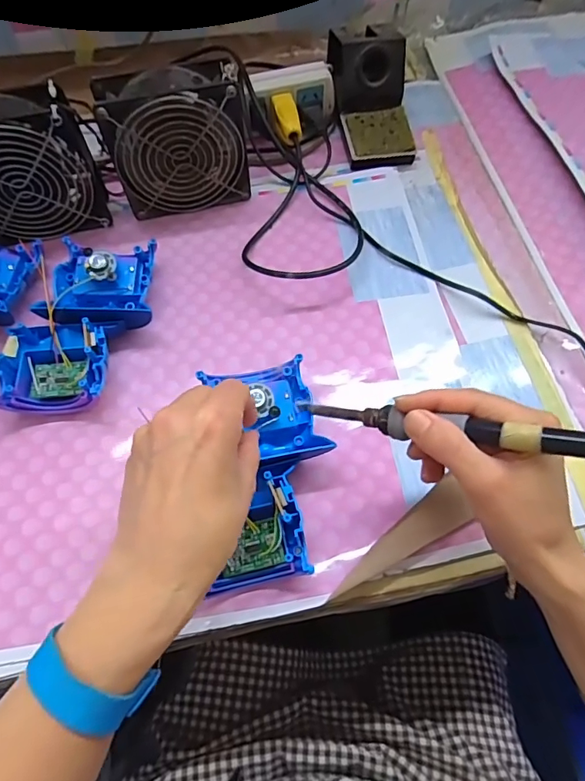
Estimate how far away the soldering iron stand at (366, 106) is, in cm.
50.1
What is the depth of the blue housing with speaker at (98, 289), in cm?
41.4
